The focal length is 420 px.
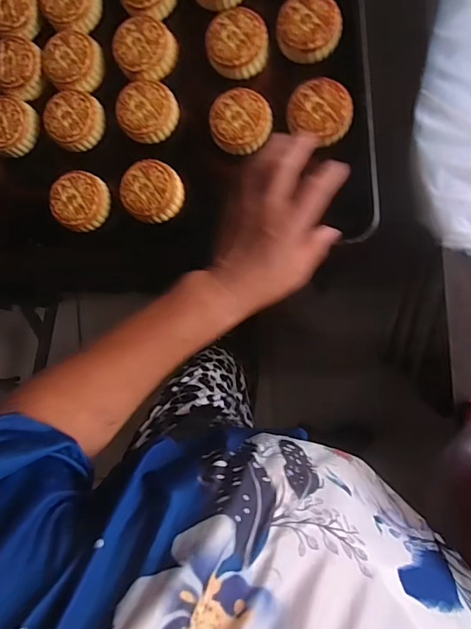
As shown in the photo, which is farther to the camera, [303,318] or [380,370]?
[303,318]

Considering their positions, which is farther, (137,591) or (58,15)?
(58,15)

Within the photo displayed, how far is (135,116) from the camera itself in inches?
20.26

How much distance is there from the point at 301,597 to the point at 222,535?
0.049m

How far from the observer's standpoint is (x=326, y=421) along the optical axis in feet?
4.168

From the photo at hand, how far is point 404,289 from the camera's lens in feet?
3.456

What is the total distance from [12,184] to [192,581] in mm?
625

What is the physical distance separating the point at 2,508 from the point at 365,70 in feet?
1.741

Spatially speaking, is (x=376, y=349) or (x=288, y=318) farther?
(x=288, y=318)

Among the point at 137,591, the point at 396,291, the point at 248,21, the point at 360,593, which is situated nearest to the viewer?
the point at 137,591

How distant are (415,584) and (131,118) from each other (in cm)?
53.9

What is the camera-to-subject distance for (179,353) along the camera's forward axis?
0.346 m

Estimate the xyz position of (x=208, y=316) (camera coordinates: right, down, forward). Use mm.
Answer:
(-22, 1, 352)

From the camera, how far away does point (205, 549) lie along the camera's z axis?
0.214 meters

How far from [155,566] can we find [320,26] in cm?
54.7

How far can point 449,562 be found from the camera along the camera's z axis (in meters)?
0.359

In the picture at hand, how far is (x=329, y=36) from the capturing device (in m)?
0.481

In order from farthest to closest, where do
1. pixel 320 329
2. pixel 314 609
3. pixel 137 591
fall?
pixel 320 329 > pixel 314 609 > pixel 137 591

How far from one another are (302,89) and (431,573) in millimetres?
485

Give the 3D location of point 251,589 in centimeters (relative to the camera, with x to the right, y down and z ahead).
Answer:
(0.8, 13.3, 21.5)

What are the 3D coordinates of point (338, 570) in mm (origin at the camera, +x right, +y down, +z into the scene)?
(58, 144, 249)

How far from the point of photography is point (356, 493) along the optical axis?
0.353 m

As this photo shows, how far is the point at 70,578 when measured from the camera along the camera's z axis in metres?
0.195
